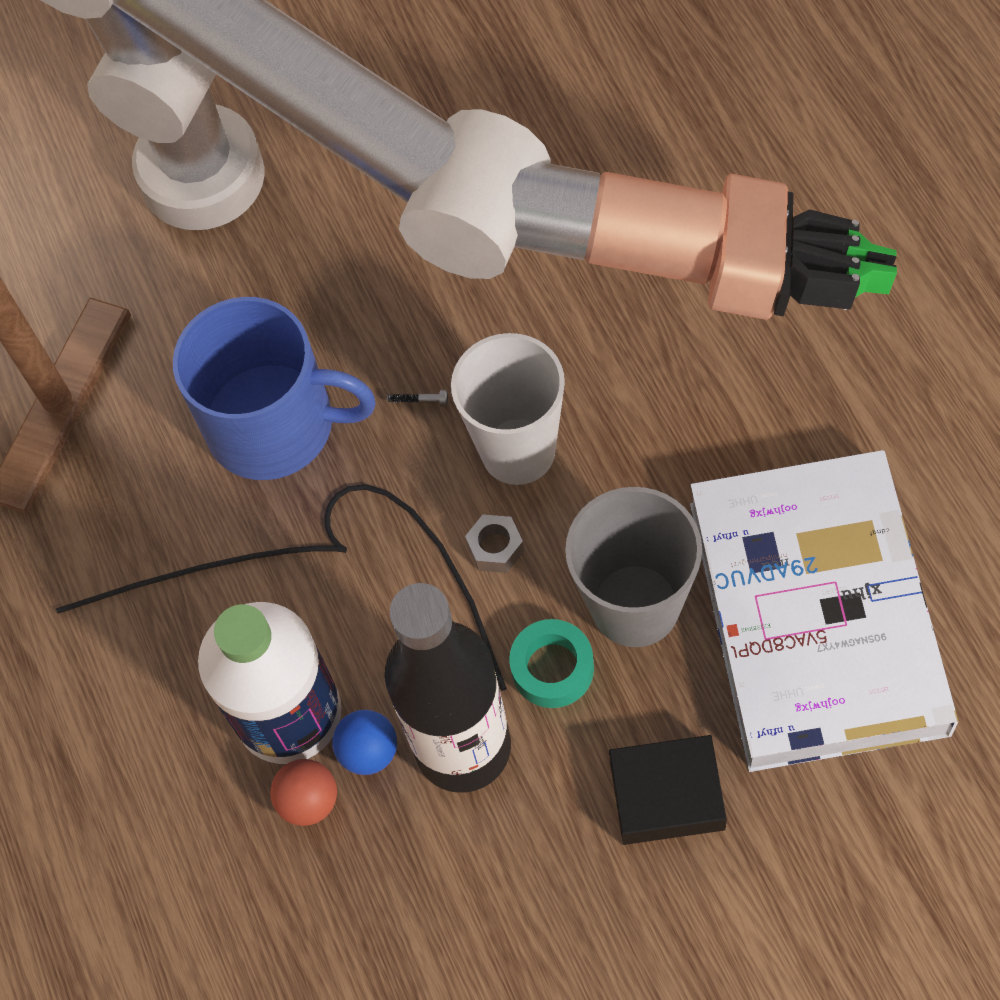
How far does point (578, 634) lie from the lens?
1162mm

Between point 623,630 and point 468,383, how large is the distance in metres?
0.184

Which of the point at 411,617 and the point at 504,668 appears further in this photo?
the point at 504,668

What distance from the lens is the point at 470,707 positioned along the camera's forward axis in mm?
1019

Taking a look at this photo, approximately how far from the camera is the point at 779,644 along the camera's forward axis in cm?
113.7

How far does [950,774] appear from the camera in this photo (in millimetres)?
1127

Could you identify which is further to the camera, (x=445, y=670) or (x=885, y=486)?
(x=885, y=486)

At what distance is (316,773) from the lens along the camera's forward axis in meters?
1.120

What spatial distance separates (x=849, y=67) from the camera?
134.3 cm

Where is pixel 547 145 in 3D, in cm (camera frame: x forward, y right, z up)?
(133.6, 3.4, 25.2)

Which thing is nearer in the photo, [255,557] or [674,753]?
[674,753]

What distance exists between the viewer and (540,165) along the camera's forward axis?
109.8cm

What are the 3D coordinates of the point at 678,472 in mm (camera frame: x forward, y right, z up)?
(1223, 116, 18)

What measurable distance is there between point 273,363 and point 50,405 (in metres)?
0.150

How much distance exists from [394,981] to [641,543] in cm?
30.3

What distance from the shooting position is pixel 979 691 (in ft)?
3.763

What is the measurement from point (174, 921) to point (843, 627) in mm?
439
